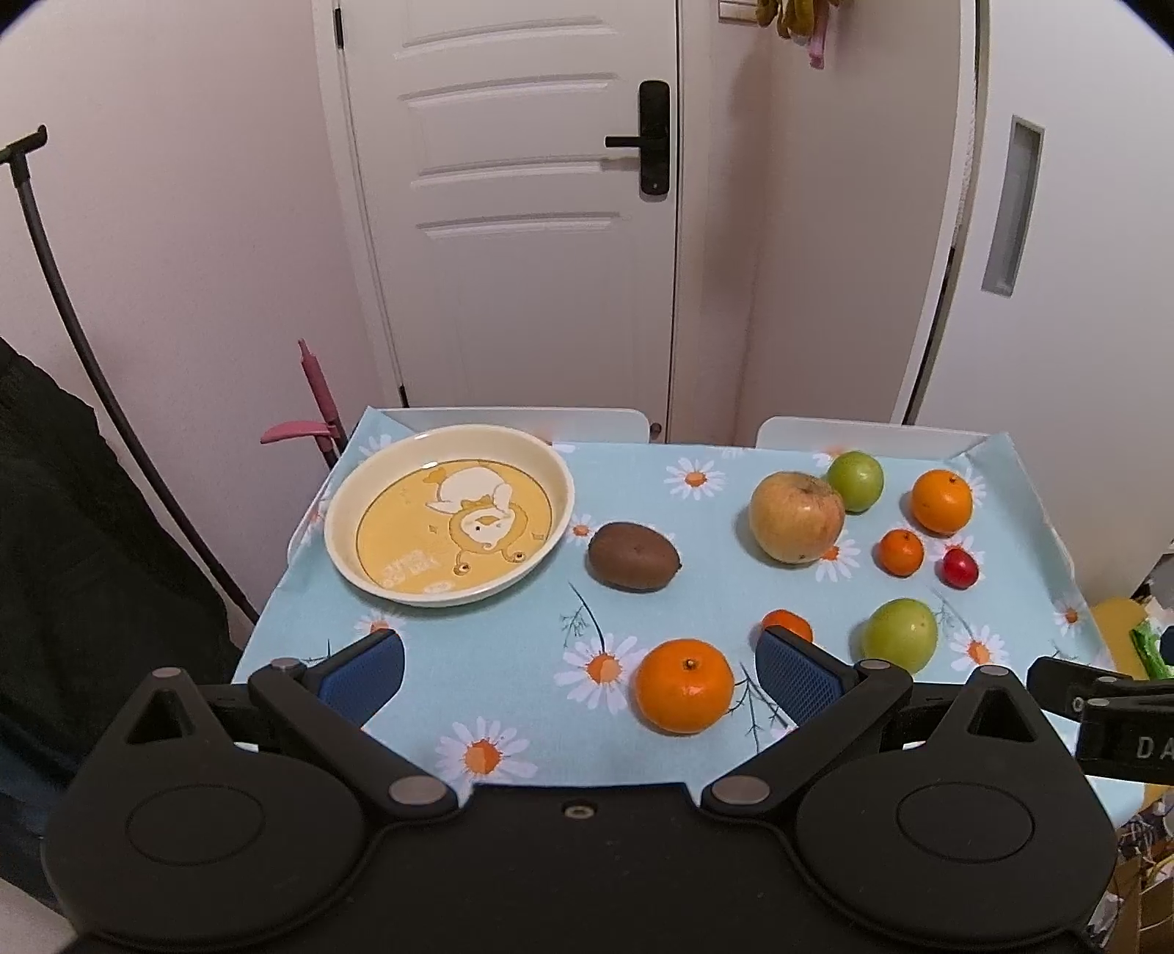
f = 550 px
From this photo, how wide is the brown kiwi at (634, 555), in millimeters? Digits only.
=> 66
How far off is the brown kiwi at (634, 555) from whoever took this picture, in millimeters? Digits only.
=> 370
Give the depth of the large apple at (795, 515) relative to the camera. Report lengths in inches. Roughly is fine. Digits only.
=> 14
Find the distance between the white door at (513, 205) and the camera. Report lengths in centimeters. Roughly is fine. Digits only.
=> 112
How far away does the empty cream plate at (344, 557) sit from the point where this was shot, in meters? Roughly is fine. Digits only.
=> 0.38
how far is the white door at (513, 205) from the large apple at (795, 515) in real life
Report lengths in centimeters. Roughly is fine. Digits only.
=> 108
